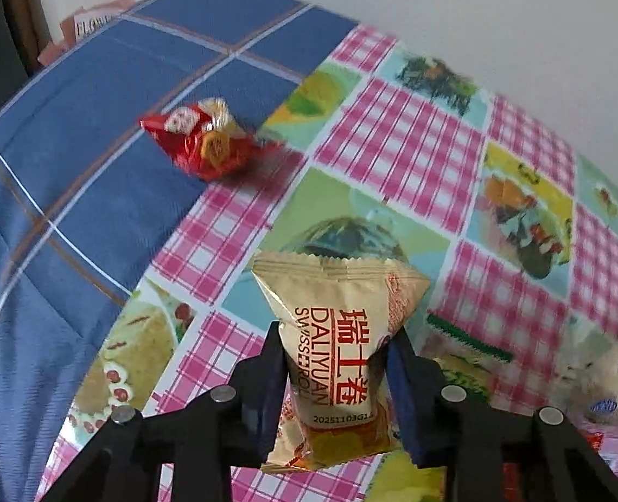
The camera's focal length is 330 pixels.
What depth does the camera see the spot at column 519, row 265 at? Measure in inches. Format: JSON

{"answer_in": 9}

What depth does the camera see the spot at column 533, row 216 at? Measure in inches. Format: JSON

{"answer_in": 10}

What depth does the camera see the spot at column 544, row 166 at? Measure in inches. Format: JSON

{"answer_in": 11}

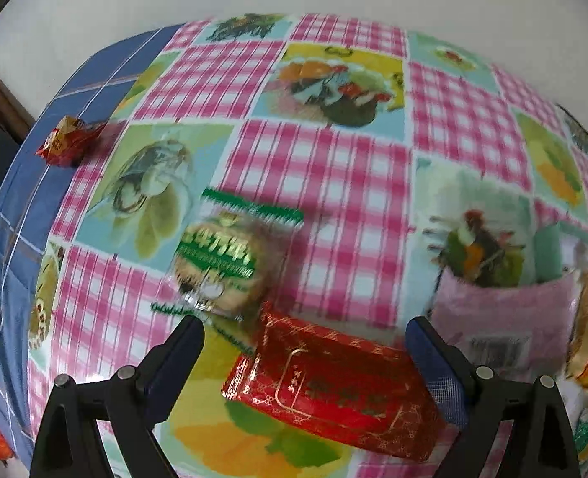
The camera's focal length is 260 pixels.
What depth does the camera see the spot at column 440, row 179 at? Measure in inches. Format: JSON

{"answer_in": 6}

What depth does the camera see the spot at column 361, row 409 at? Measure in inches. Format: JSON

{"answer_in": 4}

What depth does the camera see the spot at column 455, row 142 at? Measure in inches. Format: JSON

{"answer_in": 6}

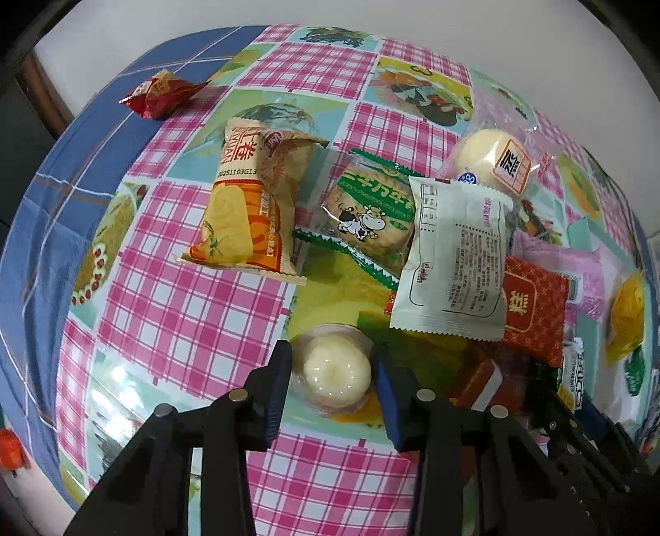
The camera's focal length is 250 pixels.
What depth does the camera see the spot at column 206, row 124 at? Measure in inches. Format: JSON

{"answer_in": 6}

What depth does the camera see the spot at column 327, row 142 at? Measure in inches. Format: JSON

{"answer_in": 5}

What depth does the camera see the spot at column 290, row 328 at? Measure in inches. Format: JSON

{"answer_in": 5}

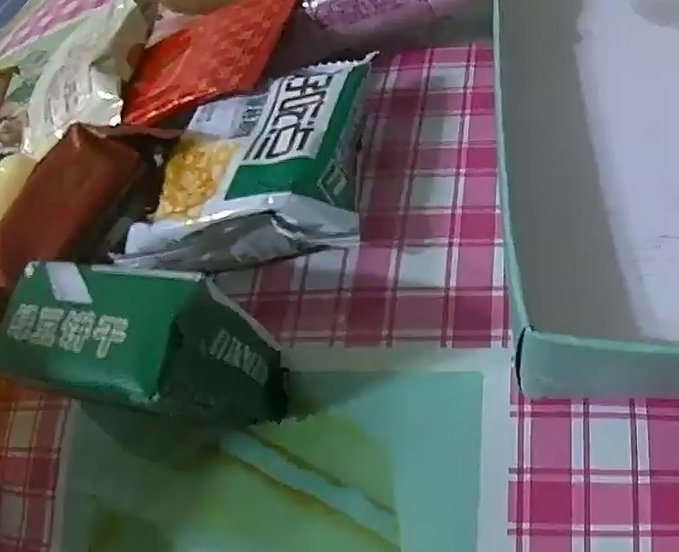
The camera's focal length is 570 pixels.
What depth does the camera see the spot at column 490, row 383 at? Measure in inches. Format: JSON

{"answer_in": 5}

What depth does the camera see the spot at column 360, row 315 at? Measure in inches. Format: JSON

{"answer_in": 5}

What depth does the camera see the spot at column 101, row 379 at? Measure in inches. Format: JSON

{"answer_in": 4}

